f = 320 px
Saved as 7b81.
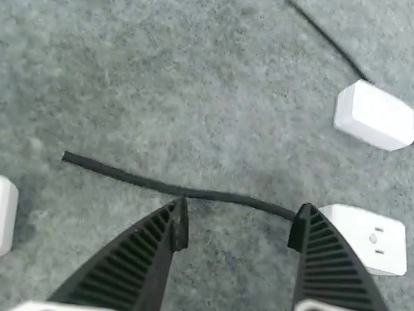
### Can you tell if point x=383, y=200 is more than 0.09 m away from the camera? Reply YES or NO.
YES

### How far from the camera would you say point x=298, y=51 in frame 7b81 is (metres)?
0.229 m

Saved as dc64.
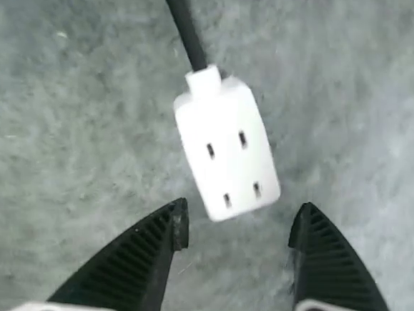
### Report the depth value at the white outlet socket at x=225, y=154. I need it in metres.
0.117 m

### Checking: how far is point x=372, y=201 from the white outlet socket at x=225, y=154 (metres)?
0.089 m

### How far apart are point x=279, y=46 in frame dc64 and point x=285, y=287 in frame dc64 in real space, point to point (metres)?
0.124 m

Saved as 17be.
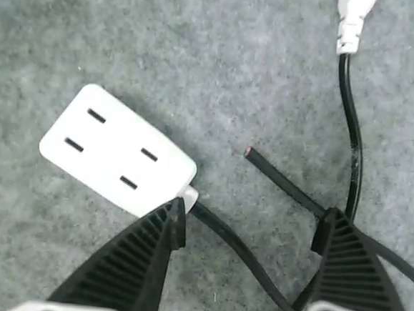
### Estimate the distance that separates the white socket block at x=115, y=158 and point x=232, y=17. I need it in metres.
0.078 m

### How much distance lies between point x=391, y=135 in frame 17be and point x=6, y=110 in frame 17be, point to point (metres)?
0.169 m

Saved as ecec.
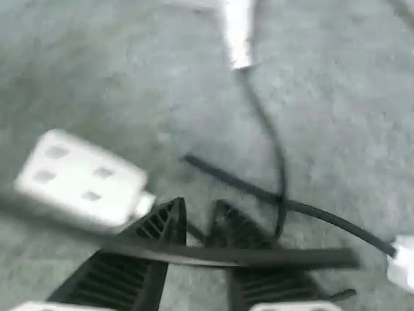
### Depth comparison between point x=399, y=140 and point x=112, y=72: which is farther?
point x=399, y=140

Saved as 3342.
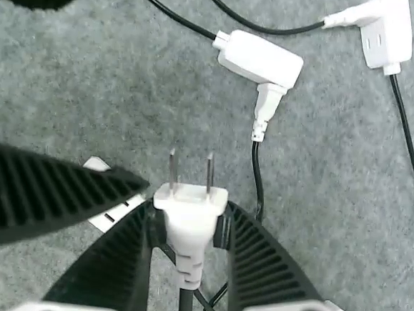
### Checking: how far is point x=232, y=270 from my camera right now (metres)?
0.094 m

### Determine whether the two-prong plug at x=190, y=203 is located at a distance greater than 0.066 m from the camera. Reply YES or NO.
YES

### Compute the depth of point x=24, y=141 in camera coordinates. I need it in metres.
0.193 m

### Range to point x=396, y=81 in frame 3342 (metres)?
0.253 m

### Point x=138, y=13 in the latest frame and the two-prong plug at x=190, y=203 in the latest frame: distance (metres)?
0.145 m

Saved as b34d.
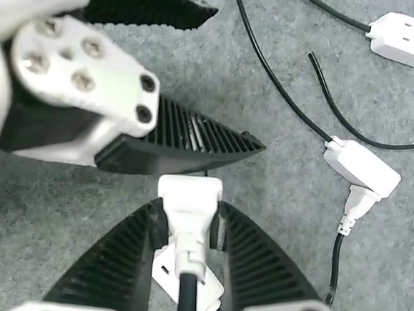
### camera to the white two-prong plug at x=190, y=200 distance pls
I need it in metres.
0.127 m

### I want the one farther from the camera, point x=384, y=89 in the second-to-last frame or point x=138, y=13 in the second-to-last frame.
point x=384, y=89 in the second-to-last frame

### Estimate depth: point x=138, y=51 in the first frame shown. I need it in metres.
0.186 m

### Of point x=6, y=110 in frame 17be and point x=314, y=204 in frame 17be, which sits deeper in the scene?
point x=314, y=204 in frame 17be

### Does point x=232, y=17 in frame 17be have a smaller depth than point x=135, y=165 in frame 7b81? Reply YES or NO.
YES

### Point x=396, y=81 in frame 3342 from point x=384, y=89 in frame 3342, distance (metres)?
0.011 m

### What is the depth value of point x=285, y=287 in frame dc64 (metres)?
0.173 m

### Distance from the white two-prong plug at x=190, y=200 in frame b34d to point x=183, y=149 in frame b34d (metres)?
0.021 m

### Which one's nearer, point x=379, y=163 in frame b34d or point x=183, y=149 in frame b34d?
point x=183, y=149 in frame b34d

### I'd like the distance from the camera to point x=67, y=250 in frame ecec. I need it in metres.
0.156 m

